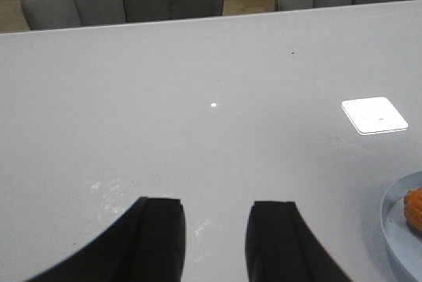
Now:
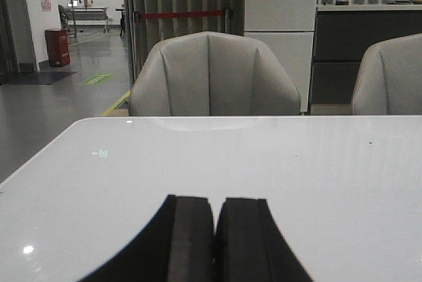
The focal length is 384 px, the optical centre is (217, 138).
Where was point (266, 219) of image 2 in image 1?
on the gripper
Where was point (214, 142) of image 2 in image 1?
[132, 65]
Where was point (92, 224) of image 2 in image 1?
[8, 202]
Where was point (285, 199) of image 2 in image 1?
[210, 141]
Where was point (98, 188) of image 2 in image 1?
[7, 149]
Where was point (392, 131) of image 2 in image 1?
[316, 32]
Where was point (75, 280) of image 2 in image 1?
[3, 279]
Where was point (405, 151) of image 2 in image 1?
[327, 60]
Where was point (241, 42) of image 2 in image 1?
out of view
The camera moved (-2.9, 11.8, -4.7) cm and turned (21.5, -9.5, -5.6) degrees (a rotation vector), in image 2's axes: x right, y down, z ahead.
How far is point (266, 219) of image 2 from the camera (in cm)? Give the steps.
Same point in image 1: it moves with the camera, so can't triangulate
Depth ≈ 10.4 cm
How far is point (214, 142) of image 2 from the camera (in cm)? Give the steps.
Same point in image 1: (132, 65)
Lens distortion: small
With the camera's turn undone = (132, 65) rotated by (-21.5, 9.5, 5.6) degrees = (198, 206)
Parallax in y = 206 - 142 = 64 px
Pixels from centre = 206 - 138 = 68 px
Depth = (focal length × move down - pixels from centre × move ahead) / parallax = (384 × 11.8 - 68 × (-4.7)) / 64 = (4531.2 - (-319.6)) / 64 = 4850.8 / 64 = 75.8 cm
